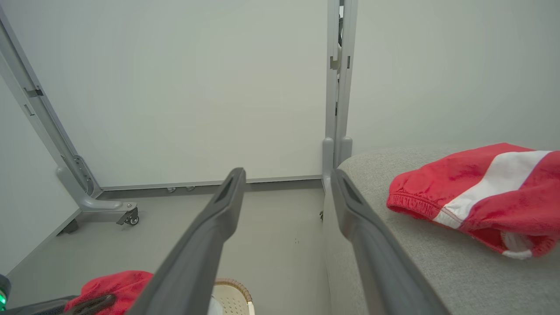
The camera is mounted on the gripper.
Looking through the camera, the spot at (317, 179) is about 84.3 cm away.
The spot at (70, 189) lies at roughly 71.8 cm from the camera.
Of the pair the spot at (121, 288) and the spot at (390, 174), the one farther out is the spot at (390, 174).
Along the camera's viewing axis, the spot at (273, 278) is 57.0 cm out.
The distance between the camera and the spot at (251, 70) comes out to 65.6 cm.
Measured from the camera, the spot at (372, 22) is 58.8 cm away.
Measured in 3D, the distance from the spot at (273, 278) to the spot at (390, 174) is 41.8 cm.
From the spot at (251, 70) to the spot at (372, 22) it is 37.0 cm.
